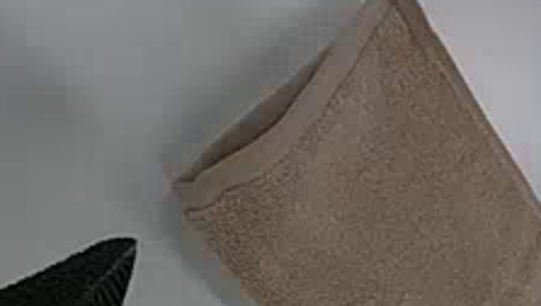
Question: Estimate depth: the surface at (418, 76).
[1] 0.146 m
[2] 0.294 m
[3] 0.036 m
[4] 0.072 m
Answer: [2] 0.294 m

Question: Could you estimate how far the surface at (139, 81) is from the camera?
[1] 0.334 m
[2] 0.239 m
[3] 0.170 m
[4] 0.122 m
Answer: [2] 0.239 m

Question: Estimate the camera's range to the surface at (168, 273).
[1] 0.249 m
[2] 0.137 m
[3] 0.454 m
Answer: [1] 0.249 m

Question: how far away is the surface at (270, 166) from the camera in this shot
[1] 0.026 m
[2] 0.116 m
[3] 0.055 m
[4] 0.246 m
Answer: [4] 0.246 m

